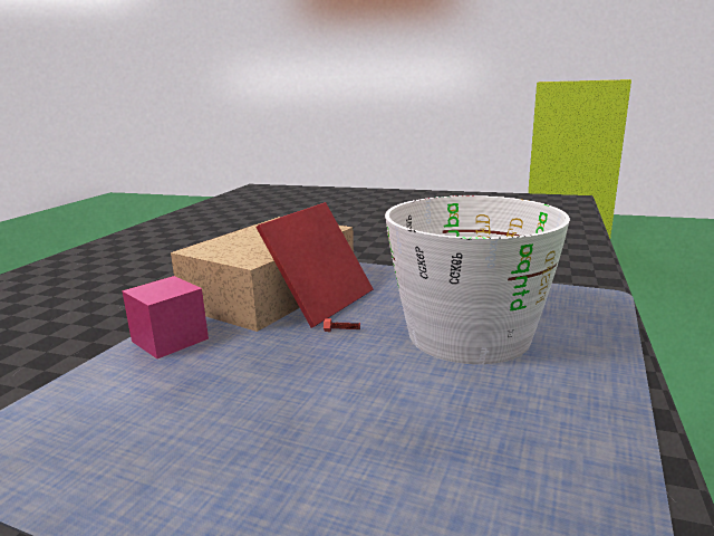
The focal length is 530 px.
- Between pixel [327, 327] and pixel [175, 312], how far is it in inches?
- roughly 4 in
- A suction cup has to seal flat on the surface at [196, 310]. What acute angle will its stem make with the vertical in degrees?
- roughly 90°
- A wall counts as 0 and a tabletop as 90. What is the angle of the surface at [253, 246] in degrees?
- roughly 90°
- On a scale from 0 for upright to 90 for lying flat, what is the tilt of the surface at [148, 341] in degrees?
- roughly 1°
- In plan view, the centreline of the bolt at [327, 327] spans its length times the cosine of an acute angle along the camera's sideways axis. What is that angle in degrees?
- roughly 7°
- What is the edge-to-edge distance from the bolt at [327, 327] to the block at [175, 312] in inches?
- roughly 3 in
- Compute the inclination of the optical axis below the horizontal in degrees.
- roughly 19°
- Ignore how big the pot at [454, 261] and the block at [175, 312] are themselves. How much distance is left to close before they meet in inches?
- roughly 5 in
